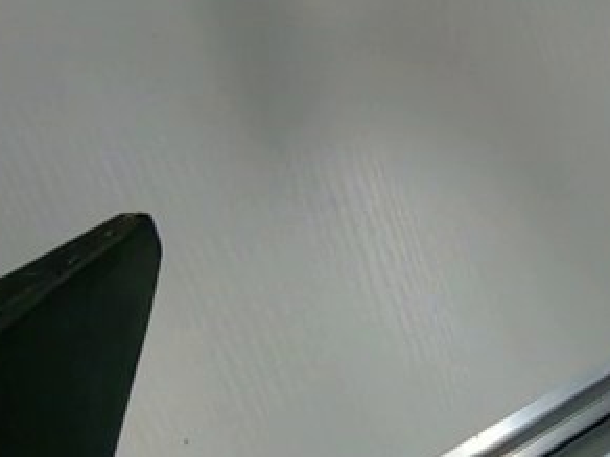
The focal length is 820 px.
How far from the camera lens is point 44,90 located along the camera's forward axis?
29.0 cm

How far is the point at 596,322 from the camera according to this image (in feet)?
1.214

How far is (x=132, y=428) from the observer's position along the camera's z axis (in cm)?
31.3

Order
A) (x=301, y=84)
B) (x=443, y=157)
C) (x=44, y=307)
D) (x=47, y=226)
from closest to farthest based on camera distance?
(x=44, y=307)
(x=47, y=226)
(x=301, y=84)
(x=443, y=157)

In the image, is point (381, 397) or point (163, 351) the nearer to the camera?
point (163, 351)

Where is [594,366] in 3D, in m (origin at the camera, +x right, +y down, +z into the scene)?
(0.133, 0.063, 0.373)

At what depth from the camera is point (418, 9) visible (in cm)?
32.7

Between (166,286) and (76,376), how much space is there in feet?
0.615

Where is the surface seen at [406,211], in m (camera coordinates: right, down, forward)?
(0.042, -0.007, 0.335)

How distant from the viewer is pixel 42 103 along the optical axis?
0.290m

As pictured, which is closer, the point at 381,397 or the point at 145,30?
the point at 145,30

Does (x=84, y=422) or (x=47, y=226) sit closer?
(x=84, y=422)

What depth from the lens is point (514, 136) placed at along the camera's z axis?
347mm

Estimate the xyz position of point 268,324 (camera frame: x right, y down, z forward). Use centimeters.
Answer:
(-1.4, 3.6, 32.4)

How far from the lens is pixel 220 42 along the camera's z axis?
30.5 cm

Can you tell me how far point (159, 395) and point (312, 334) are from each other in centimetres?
6.1

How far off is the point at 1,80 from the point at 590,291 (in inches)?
10.24

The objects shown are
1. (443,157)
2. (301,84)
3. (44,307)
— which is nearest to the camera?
(44,307)

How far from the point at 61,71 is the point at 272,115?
0.255 feet

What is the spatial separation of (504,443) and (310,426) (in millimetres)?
92

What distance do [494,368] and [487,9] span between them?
155 millimetres

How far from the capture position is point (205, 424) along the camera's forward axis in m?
0.321

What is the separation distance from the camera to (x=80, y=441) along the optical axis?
0.126 metres
